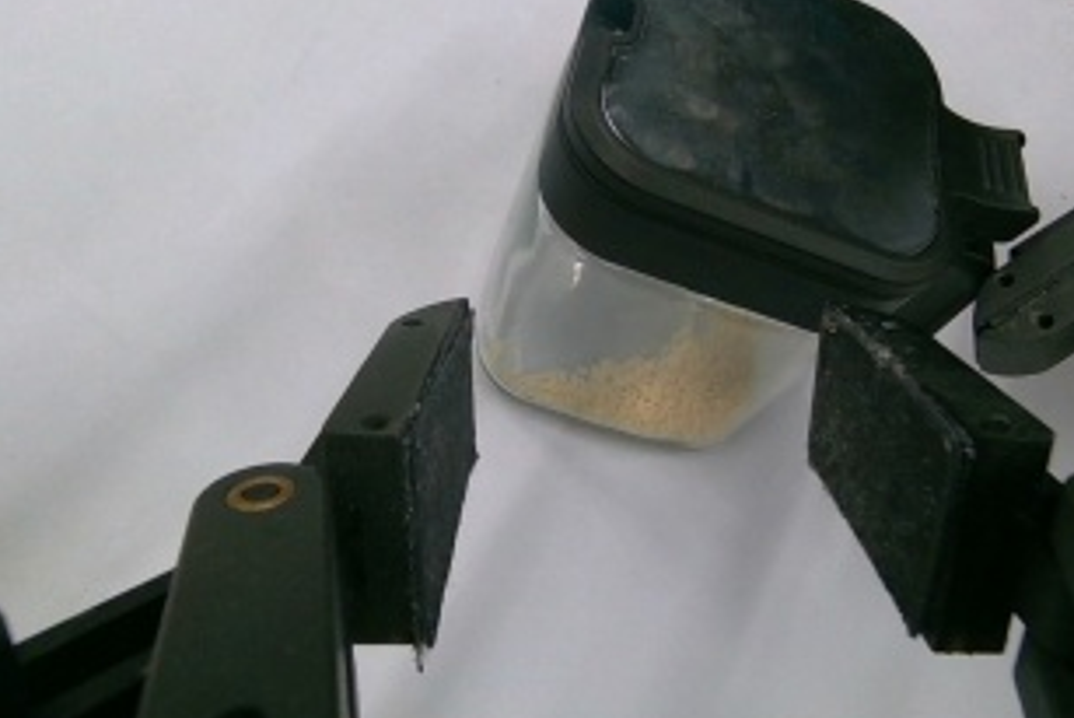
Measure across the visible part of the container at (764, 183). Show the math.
Physical size ≈ 10.4 cm
Opposite edges: (687, 442), (853, 0)
Size in the image = √((853 - 687)² + (442 - 0)²) = 472 px
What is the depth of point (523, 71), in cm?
24.7
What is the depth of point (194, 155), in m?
0.20
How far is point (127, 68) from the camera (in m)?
0.20
